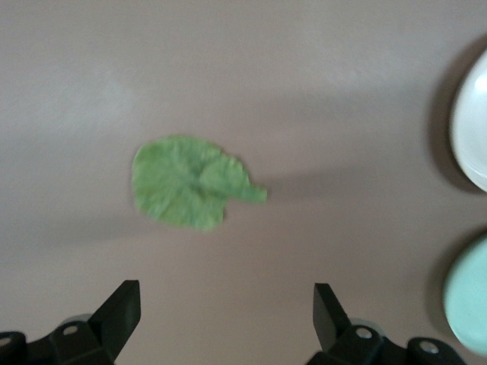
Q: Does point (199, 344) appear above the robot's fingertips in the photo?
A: no
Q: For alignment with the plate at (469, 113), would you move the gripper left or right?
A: right
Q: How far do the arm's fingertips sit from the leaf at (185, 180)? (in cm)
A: 18.6 cm
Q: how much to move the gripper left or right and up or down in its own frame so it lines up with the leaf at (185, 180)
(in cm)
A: left by 5.7 cm; up by 5.3 cm
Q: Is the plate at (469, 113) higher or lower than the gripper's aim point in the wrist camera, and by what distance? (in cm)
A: up by 12.9 cm
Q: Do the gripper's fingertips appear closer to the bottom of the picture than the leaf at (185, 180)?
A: yes
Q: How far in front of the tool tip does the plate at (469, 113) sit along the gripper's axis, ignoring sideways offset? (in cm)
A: 18.1 cm
